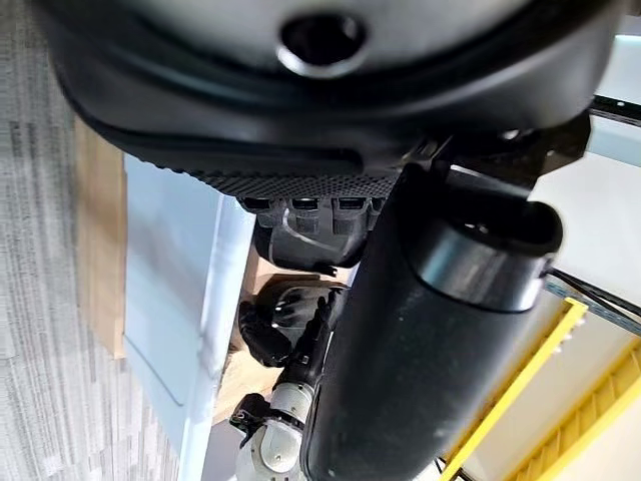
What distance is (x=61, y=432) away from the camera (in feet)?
2.348

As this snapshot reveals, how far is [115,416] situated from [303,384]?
80.0 centimetres

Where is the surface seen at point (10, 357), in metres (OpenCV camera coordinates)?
(-0.624, 0.201, 0.567)

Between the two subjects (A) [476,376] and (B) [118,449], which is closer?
(A) [476,376]

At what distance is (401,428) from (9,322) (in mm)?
773

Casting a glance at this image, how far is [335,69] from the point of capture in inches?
1.86

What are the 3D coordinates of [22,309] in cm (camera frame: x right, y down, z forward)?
(-57.5, 10.4, 54.7)

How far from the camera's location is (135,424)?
0.882 m

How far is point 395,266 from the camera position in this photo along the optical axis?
2.40 inches

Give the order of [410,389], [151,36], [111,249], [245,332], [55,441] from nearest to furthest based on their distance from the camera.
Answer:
[151,36] < [410,389] < [245,332] < [111,249] < [55,441]

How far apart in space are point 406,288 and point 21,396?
0.910 meters

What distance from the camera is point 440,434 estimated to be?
2.90 inches

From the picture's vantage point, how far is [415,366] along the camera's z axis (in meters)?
0.067

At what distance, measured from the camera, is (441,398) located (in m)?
0.069

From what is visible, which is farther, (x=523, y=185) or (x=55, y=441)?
(x=55, y=441)

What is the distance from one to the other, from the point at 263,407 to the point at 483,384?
11.06 inches

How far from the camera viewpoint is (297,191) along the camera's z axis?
0.086m

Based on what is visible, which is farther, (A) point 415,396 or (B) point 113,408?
(B) point 113,408

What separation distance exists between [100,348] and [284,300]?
0.544 metres

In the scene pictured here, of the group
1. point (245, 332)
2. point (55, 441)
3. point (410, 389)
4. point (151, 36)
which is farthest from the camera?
point (55, 441)

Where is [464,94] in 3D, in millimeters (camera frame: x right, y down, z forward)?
(20, -24, 46)

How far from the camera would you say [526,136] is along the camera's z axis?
54 millimetres

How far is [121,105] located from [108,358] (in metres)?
0.883
